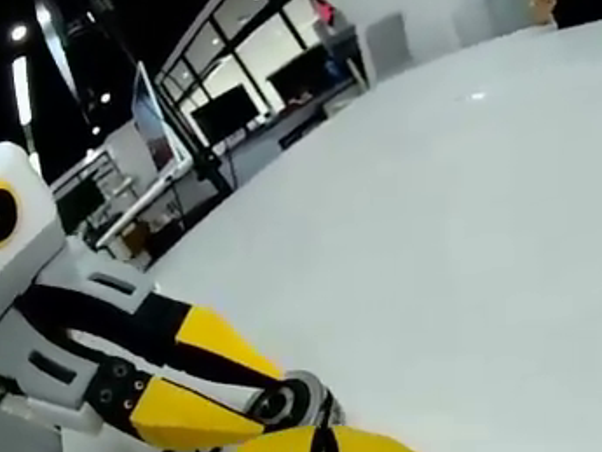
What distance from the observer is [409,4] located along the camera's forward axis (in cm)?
199.7

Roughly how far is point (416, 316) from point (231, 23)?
3933mm

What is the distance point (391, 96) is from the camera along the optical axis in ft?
2.44

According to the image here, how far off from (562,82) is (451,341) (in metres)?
0.35

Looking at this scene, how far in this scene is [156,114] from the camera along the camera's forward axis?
0.74 m

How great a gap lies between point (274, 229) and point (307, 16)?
3140 mm

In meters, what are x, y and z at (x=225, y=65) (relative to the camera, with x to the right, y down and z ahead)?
(-0.839, -1.762, 3.729)

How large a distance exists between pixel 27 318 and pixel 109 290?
4.2 centimetres

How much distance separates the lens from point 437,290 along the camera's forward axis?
169 mm

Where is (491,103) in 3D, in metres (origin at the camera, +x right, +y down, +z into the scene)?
(0.215, -0.143, 0.366)

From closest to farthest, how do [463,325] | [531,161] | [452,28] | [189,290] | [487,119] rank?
[463,325] → [531,161] → [487,119] → [189,290] → [452,28]

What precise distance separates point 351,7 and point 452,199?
2.48 metres

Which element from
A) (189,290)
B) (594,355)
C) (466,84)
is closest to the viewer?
(594,355)

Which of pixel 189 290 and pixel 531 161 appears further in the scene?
pixel 189 290

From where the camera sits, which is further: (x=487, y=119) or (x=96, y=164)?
(x=96, y=164)

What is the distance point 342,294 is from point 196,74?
4.41 metres

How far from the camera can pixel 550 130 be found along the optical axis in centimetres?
23.8

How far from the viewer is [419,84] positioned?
0.70 metres

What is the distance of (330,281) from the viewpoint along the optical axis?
0.24 meters

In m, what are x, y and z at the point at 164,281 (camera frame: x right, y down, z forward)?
(-0.196, 0.078, 0.499)

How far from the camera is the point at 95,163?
412.0 cm

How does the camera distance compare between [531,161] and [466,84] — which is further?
[466,84]

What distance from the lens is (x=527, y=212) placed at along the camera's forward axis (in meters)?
0.17
